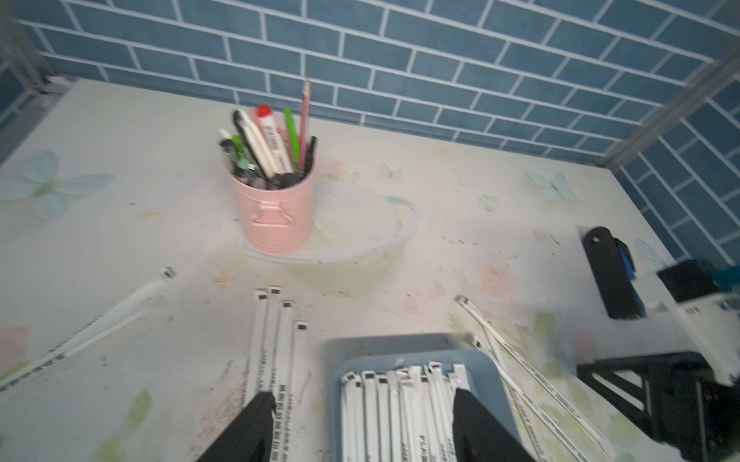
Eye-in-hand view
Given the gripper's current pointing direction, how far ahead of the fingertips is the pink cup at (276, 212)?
around 20.9 cm
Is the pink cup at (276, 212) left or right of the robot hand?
left
